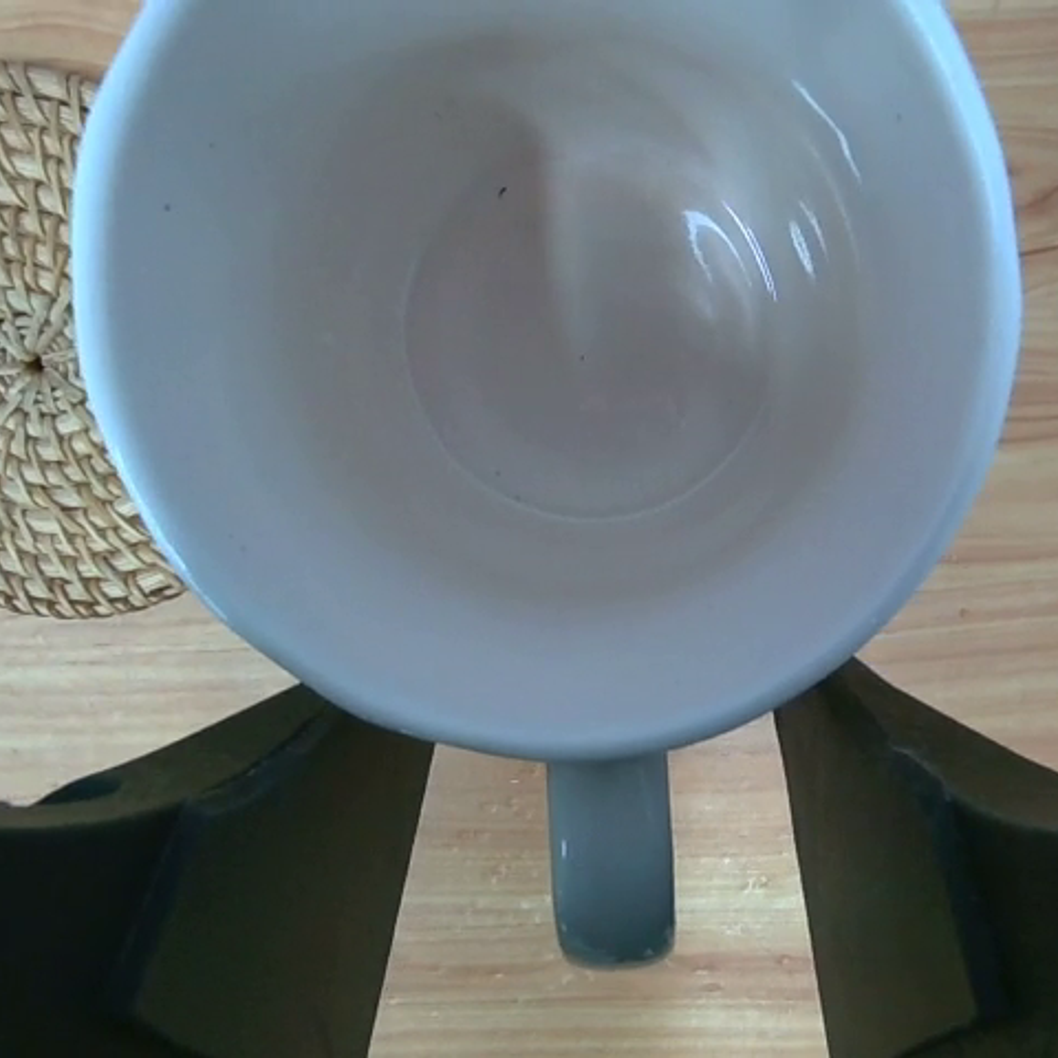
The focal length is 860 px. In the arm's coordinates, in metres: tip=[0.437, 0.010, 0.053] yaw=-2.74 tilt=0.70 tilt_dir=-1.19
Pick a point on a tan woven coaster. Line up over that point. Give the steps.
Tan woven coaster: pixel (45, 534)
Going straight down, the gripper lands at: (606, 636)
Offset right in the image ≈ -0.116 m
Offset up in the image ≈ 0.013 m
Image right, in the arm's axes = (cos(yaw), sin(yaw)) = (cos(-2.74), sin(-2.74)) = (-0.920, -0.391)
Image up, in the arm's axes = (-sin(yaw), cos(yaw)) = (0.391, -0.920)
Move = offset right × image right + offset up × image up = -0.116 × (-0.920, -0.391) + 0.013 × (0.391, -0.920) = (0.112, 0.033) m
Target = tip + move = (0.437, 0.010) + (0.112, 0.033) = (0.549, 0.043) m
Length of the move = √(0.112² + 0.033²) = 0.117 m
Already lined up (within 0.02 m)? 0.117 ≥ 0.02, so no
